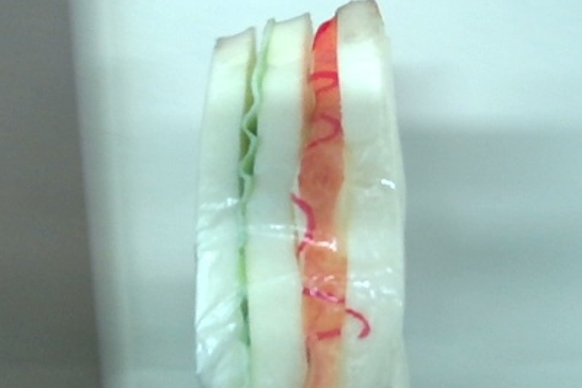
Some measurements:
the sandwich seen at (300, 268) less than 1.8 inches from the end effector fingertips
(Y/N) N
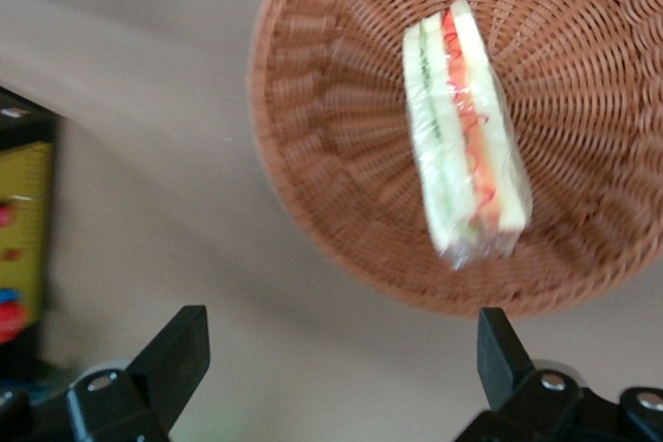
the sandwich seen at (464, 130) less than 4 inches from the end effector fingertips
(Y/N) N
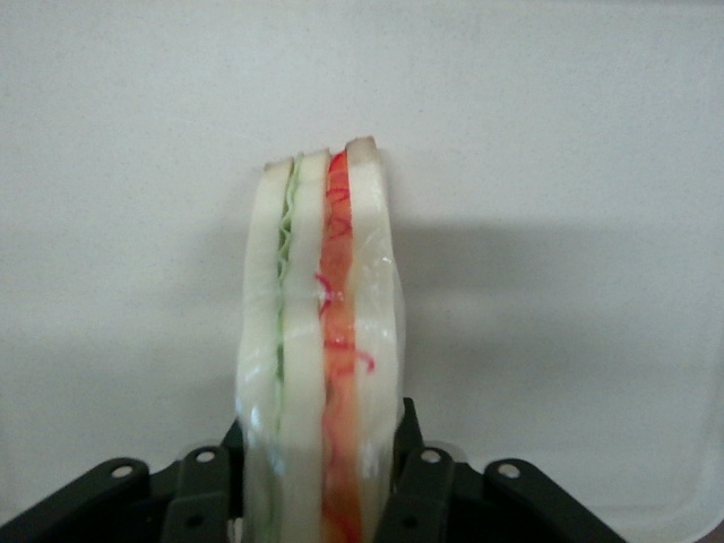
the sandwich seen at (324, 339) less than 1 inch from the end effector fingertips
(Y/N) N
